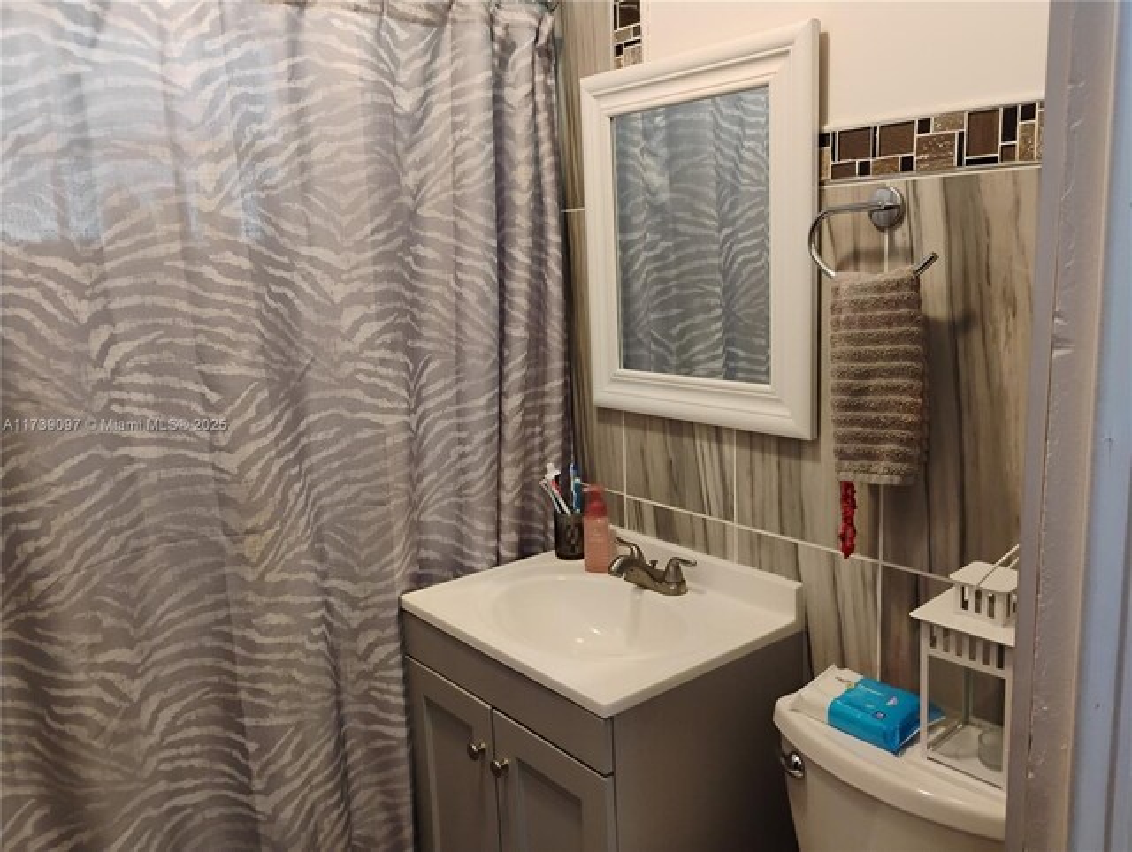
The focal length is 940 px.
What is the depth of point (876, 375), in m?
1.326
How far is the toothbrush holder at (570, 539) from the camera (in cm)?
192.8
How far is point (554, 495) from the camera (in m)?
1.934
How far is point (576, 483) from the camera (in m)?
1.954
